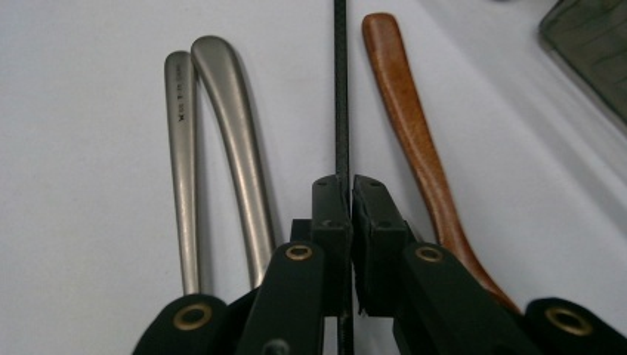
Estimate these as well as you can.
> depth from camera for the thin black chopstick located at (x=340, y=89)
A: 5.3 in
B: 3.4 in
A: 5.3 in
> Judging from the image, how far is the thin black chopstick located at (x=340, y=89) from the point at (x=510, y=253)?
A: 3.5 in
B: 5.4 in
A: 3.5 in
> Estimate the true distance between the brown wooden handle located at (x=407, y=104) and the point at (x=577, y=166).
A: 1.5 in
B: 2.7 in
B: 2.7 in
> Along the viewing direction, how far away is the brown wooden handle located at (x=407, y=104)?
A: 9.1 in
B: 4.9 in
B: 4.9 in
